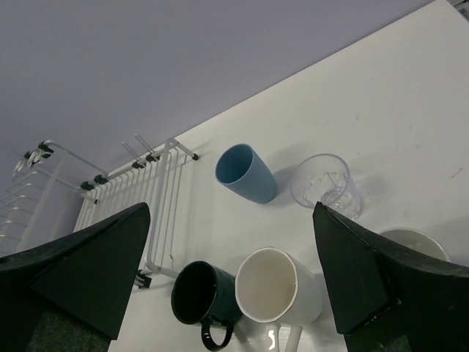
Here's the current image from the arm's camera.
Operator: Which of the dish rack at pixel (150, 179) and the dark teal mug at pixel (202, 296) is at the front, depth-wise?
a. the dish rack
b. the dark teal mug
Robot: b
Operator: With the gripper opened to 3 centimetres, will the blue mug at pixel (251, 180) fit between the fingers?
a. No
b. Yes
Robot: a
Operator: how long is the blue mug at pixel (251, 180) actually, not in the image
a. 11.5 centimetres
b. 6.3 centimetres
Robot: a
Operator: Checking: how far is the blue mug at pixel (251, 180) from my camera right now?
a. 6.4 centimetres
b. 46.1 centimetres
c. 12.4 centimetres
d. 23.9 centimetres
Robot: b
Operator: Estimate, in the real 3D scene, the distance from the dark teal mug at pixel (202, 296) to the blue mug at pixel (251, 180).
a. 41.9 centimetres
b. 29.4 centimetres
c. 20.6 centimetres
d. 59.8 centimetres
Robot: c
